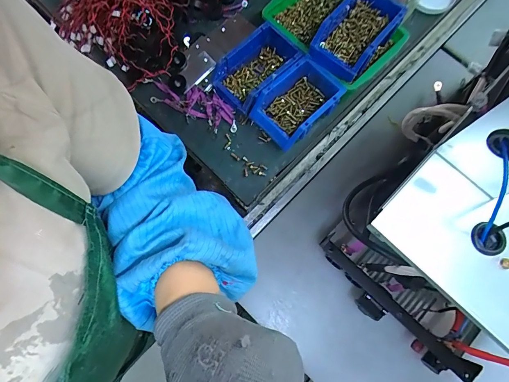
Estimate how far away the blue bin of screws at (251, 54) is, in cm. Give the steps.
Opposite edges: (284, 36), (223, 100)
True size ≈ 17.6 cm
Size in pixels = sqrt((284 - 223)^2 + (100 - 36)^2) = 88 px
Focal length ≈ 320 px
Distance = focal length * true size / size in pixels = 320 * 17.6 / 88 = 64.0 cm
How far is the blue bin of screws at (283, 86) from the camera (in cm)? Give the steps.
Opposite edges: (264, 131), (328, 71)
True size ≈ 17.3 cm
Size in pixels = sqrt((328 - 264)^2 + (131 - 71)^2) = 88 px
Distance = focal length * true size / size in pixels = 320 * 17.3 / 88 = 62.9 cm
